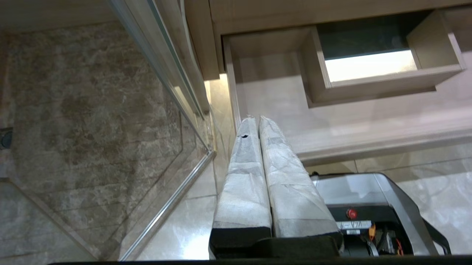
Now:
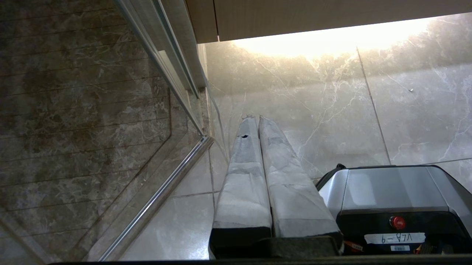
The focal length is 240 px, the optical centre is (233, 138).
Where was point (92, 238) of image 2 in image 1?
[122, 232]
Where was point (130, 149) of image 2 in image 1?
[150, 161]
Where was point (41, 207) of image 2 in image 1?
[81, 208]
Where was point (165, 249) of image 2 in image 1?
[180, 240]
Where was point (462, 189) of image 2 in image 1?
[397, 189]
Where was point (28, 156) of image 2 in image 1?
[69, 168]
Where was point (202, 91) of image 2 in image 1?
[207, 114]
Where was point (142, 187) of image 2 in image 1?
[161, 191]
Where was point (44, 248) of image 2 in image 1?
[85, 241]
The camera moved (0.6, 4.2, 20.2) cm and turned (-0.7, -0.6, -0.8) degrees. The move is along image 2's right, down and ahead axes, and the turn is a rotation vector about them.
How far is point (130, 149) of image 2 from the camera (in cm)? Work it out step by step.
Match in image 1: (150, 161)
Lens distortion: small
With the camera's turn undone = (150, 161) rotated by (0.7, 0.6, 0.8) degrees = (153, 157)
Parallax in x = 153 - 130 = 23 px
Pixels from centre = 153 - 233 = -80 px
Depth = (focal length * move right - pixels from centre * move ahead) / parallax = (240 * 0.6 - (-80) * 20.2) / 23 = (144 - (-1616)) / 23 = 1760 / 23 = 76.5 cm
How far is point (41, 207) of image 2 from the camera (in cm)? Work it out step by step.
Match in image 1: (81, 208)
Lens distortion: small
With the camera's turn undone = (81, 208) rotated by (0.7, 0.6, 0.8) degrees = (84, 202)
Parallax in x = 84 - 41 = 43 px
Pixels from centre = 84 - 233 = -149 px
Depth = (focal length * move right - pixels from centre * move ahead) / parallax = (240 * 0.6 - (-149) * 20.2) / 43 = (144 - (-3009.8)) / 43 = 3153.8 / 43 = 73.3 cm
